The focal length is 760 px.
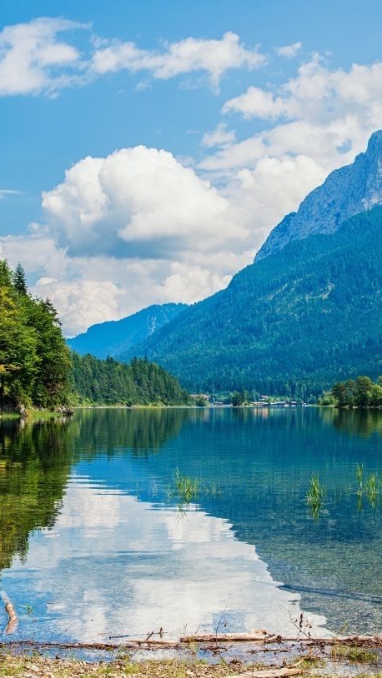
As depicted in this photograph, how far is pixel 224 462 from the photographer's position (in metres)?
65.6

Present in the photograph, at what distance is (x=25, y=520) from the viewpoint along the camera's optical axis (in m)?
34.1

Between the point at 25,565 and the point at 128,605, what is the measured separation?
5515 millimetres

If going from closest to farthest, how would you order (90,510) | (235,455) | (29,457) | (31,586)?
(31,586)
(90,510)
(29,457)
(235,455)

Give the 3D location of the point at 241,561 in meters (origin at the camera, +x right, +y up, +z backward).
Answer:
(1.78, -8.02, -28.28)

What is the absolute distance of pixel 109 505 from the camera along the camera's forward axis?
132 feet

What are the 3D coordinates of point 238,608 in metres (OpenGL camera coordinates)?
(1.31, -7.68, -22.53)

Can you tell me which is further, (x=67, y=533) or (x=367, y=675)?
(x=67, y=533)

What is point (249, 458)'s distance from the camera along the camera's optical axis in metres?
70.3

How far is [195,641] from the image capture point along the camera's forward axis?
19181 mm

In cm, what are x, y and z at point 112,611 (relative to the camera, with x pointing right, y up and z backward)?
(-220, -753, -2168)

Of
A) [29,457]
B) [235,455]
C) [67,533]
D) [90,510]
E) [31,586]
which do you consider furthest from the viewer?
[235,455]

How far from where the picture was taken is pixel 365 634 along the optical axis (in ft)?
67.2

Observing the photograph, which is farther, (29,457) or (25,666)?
(29,457)

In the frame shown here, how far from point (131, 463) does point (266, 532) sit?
30.7 metres

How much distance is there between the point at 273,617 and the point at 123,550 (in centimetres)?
912

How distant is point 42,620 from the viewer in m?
20.4

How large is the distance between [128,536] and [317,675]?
1651cm

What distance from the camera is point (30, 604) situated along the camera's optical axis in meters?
21.9

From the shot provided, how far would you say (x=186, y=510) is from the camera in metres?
39.3

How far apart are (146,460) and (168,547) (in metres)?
36.9

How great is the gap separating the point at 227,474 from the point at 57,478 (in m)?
13.2

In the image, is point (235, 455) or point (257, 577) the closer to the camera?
point (257, 577)
